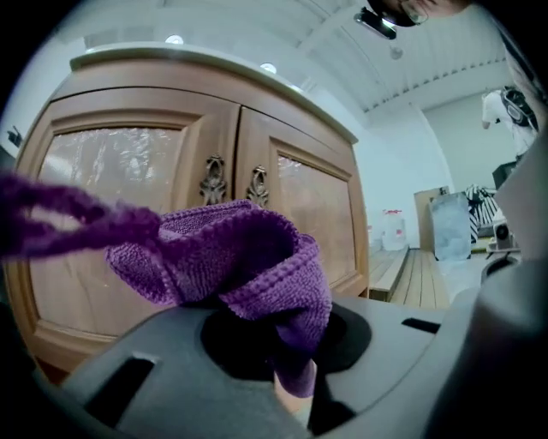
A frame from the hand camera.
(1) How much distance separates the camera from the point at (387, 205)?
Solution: 1.90m.
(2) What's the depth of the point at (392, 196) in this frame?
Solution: 1.81m.
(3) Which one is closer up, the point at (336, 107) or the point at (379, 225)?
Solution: The point at (379, 225).
